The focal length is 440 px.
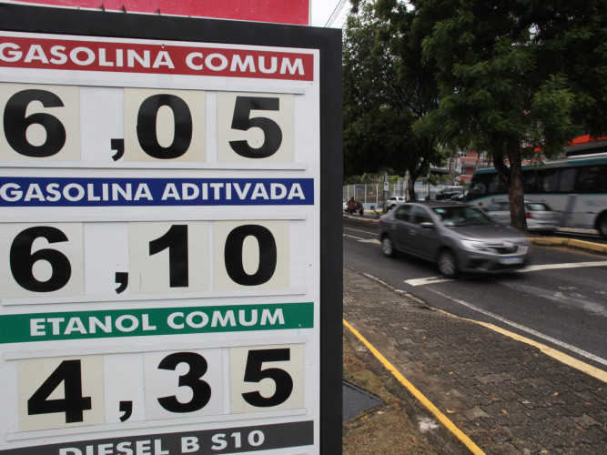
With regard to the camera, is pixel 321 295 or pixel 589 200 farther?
pixel 589 200

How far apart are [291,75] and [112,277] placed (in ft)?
3.17

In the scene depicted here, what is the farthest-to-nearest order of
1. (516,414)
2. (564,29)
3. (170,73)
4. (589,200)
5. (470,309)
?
(589,200) → (564,29) → (470,309) → (516,414) → (170,73)

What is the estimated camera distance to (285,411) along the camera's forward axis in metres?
1.64

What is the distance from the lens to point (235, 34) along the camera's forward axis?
156 centimetres

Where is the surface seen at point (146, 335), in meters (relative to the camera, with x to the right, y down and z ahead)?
(-0.56, 0.38, 1.55)

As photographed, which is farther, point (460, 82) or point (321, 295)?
point (460, 82)

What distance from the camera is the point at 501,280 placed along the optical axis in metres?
8.78

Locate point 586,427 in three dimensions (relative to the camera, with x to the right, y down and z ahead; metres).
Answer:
(2.14, 1.51, 3.33)

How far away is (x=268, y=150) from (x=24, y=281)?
37.4 inches

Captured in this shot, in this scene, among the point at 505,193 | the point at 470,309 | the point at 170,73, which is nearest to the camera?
the point at 170,73

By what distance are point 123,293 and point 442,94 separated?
49.2 feet

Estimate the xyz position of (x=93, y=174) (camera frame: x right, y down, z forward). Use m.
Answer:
(-0.72, -0.18, 1.49)

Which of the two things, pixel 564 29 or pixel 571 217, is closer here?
pixel 564 29

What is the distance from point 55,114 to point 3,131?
0.17 metres

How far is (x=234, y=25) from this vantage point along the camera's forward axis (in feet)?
5.14

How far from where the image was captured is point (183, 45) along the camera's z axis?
1525 millimetres

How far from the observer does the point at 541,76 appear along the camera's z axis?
45.3 feet

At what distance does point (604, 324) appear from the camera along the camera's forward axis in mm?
6070

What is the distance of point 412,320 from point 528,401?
2388 millimetres

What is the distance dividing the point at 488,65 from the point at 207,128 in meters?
13.3

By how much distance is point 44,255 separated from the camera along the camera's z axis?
1474 mm

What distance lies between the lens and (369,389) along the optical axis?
12.2ft
